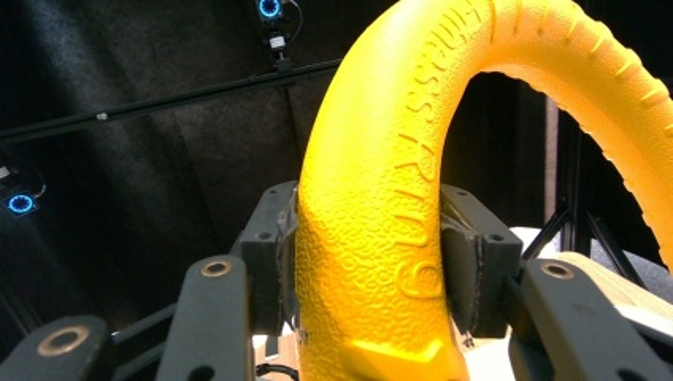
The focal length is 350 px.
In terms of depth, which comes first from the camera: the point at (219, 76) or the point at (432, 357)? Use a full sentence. Of the point at (219, 76) and the point at (432, 357), the one in front from the camera's view is the point at (432, 357).
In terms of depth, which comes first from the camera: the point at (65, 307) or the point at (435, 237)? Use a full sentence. Of the point at (65, 307) and the point at (435, 237), the one in front from the camera's view is the point at (435, 237).
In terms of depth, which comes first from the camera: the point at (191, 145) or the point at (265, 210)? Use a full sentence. Of the point at (191, 145) and the point at (265, 210), the one in front from the camera's view is the point at (265, 210).
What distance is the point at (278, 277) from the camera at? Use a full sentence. Along the camera's viewing axis, the point at (278, 277) is 7.5 cm out.
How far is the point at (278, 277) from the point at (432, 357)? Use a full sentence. The direct distance between the point at (278, 277) and the point at (432, 357) works out to 3.7 cm.
